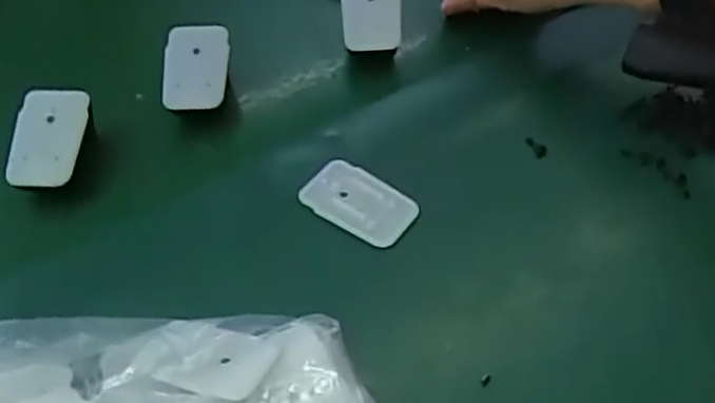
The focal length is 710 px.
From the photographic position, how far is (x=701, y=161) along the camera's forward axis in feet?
1.560

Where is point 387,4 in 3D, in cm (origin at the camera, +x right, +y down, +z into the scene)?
(2.3, -14.9, 54.1)

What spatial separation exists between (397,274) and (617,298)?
16.1 centimetres

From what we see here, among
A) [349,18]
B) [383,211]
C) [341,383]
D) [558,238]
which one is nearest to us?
[341,383]

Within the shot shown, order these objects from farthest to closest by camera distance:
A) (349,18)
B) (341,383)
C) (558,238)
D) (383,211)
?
(349,18), (558,238), (383,211), (341,383)

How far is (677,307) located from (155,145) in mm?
386

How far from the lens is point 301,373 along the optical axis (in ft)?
1.165

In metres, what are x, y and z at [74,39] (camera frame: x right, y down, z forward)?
(-0.274, -0.156, 0.689)

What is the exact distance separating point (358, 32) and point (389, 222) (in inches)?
8.23

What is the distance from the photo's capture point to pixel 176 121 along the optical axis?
0.480 meters

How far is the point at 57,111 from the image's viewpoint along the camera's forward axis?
44.9 centimetres

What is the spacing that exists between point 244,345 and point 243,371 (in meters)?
0.018

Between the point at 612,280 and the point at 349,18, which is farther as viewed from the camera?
the point at 349,18

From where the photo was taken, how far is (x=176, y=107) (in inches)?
19.12

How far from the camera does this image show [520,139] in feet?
1.611

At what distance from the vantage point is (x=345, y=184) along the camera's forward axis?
0.451 metres

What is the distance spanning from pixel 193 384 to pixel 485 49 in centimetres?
34.3

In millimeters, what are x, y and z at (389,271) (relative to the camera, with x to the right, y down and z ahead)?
(23, 51, 518)

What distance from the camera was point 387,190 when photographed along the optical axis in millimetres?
453

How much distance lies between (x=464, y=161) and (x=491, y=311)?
0.402ft

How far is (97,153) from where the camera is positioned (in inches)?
19.57

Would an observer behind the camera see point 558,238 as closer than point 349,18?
Yes

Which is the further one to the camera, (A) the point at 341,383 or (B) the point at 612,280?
(B) the point at 612,280
